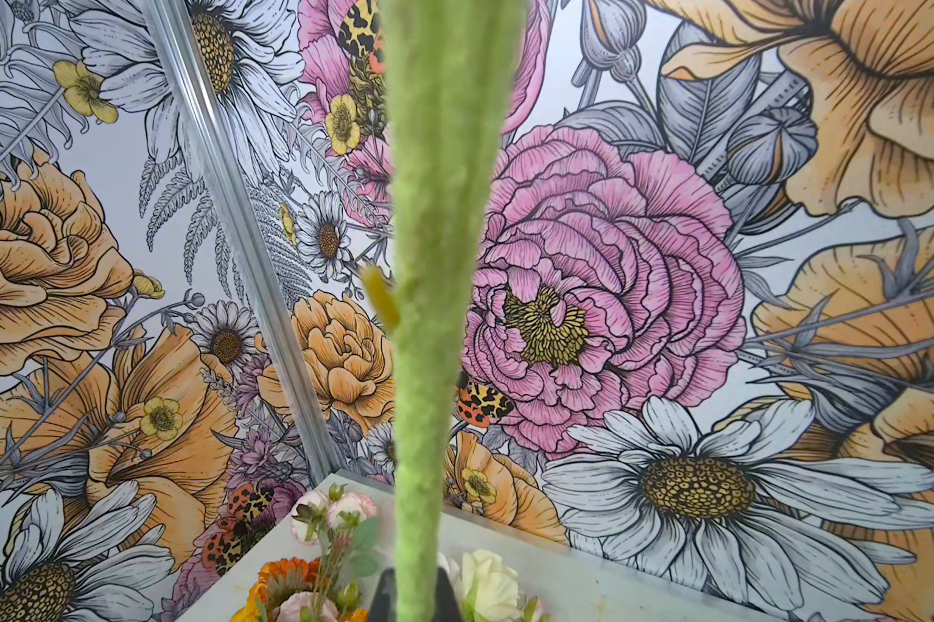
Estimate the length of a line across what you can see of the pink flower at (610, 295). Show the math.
True size ≈ 27.2 cm
Edges: (587, 424), (637, 154)
Size in pixels = √((637 − 587)² + (424 − 154)²) = 275 px
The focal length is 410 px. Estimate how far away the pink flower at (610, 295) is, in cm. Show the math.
Depth = focal length × true size / size in pixels = 410 × 27.2 / 275 = 40.6 cm
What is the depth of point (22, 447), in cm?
49.6
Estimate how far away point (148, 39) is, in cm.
57.2
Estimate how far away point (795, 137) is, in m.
0.295
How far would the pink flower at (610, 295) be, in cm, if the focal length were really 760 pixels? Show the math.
Depth = focal length × true size / size in pixels = 760 × 27.2 / 275 = 75.2 cm
